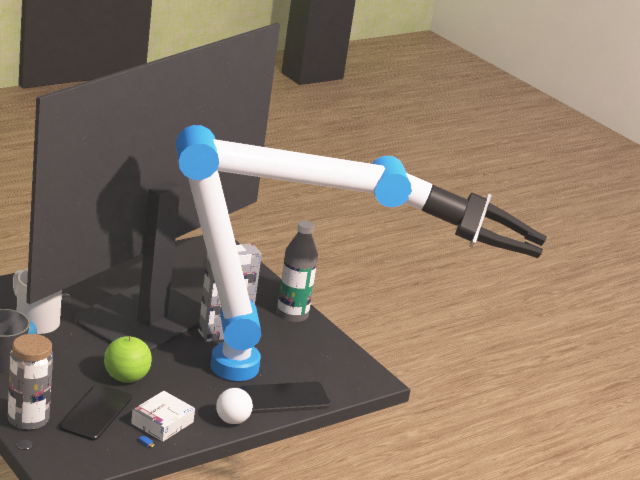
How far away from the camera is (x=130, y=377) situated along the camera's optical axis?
95.99 inches

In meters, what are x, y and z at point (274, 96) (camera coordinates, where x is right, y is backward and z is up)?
(-0.169, -5.351, 0.533)

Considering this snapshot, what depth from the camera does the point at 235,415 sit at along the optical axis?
2373 mm

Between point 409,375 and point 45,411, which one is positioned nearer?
point 45,411

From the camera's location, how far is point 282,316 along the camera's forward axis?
2.723 m

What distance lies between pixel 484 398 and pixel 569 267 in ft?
2.820

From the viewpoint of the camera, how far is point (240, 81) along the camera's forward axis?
8.540ft

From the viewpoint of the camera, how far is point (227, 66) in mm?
2553

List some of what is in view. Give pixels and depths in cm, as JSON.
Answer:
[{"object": "box", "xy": [163, 416], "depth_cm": 234.7}, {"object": "monitor", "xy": [136, 178], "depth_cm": 246.5}]

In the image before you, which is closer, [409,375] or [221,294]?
[221,294]

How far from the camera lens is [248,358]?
2.524 metres

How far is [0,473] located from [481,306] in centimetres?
156.0

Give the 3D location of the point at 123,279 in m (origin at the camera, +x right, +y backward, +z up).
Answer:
(-0.378, -2.771, -0.076)

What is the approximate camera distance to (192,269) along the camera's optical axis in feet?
9.323

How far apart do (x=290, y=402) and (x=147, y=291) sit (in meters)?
0.340

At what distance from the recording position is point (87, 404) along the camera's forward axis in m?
2.384

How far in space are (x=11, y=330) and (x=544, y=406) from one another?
1.725 m

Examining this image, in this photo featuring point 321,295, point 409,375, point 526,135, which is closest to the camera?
point 409,375
